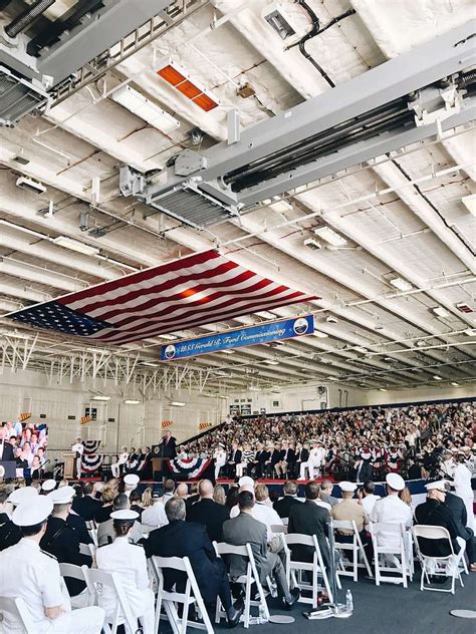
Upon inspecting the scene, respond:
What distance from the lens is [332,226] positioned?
9.92 m

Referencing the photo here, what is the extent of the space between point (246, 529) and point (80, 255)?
329 inches

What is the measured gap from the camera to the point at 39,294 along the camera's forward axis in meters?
14.1

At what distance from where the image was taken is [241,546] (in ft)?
16.3

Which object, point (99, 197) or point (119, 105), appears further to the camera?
point (99, 197)

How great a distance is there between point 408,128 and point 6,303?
12644 mm

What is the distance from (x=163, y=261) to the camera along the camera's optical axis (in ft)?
38.5

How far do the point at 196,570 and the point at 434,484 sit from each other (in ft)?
11.1

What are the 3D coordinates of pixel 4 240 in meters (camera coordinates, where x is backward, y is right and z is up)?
(-10.32, -4.76, 1.57)

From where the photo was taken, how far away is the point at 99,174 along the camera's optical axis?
26.7 ft

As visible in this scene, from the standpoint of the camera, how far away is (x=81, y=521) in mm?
5660

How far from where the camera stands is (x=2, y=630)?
3.06 meters

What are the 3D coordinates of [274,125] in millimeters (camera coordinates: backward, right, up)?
(-6016, 436, 2275)

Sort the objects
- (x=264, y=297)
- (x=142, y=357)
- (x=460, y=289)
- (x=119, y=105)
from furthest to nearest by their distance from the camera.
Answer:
(x=142, y=357), (x=460, y=289), (x=264, y=297), (x=119, y=105)

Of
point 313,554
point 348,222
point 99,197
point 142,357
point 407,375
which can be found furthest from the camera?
point 407,375

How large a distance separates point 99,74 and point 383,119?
3.18 m

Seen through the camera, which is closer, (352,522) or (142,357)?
(352,522)

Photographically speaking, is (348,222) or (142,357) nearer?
(348,222)

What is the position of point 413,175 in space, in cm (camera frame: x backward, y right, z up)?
(-835, 289, 235)

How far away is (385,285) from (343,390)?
21.7 metres

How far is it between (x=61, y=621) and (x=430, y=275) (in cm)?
1227

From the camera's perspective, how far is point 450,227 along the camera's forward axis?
10.2m

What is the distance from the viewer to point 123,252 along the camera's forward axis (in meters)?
10.8
